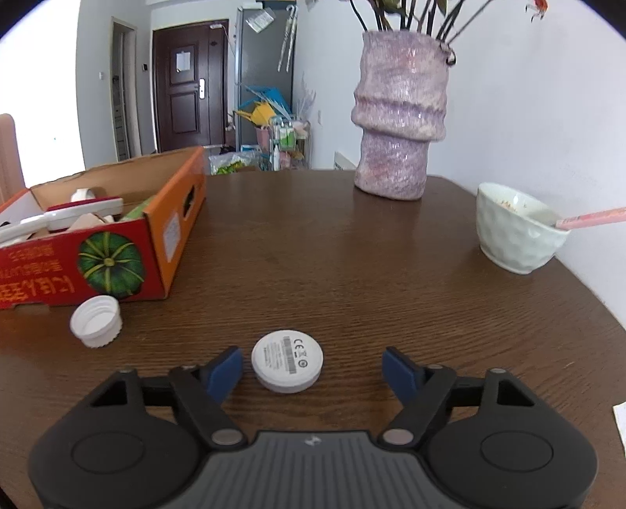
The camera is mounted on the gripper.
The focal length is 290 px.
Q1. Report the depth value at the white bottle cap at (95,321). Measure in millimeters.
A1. That's 157 mm.

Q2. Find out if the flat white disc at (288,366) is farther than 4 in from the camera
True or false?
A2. True.

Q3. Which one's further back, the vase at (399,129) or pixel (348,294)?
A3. That's the vase at (399,129).

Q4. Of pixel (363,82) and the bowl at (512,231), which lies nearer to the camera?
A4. the bowl at (512,231)

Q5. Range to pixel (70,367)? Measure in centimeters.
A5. Approximately 14.0 cm.

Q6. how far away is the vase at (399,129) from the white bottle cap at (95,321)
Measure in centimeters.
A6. My estimate is 37.1 cm.

